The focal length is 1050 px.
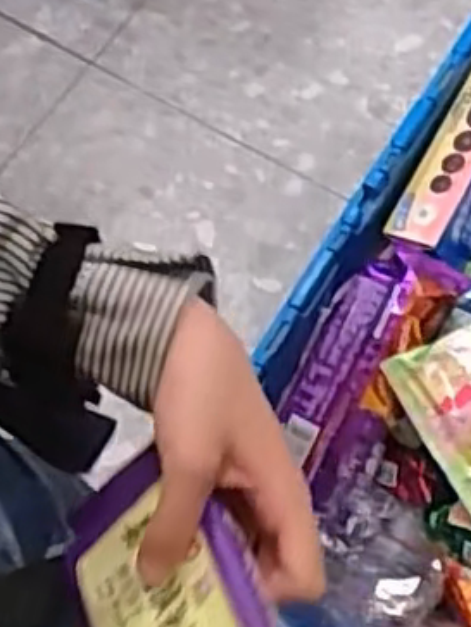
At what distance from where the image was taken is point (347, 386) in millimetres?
742

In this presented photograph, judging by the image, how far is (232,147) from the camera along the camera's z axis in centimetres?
158.0

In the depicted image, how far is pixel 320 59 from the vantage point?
5.353ft

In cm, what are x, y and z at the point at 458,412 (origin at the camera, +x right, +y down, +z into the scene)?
(15.0, 6.7, 70.6)

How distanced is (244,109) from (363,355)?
3.038 feet

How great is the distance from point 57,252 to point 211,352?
3.51 inches

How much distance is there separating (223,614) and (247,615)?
0.45 inches

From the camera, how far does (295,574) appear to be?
47.1 cm

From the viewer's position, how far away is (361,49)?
1.605 meters

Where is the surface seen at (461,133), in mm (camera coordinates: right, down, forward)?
(171, -136, 774)

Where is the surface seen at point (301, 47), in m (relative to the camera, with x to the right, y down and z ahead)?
(0.104, -0.426, 1.648)

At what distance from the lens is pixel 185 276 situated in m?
0.488

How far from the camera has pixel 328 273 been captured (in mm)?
755

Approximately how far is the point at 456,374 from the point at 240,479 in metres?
0.287

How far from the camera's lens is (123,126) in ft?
5.314

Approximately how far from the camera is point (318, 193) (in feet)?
5.038

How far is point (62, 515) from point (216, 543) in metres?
0.105
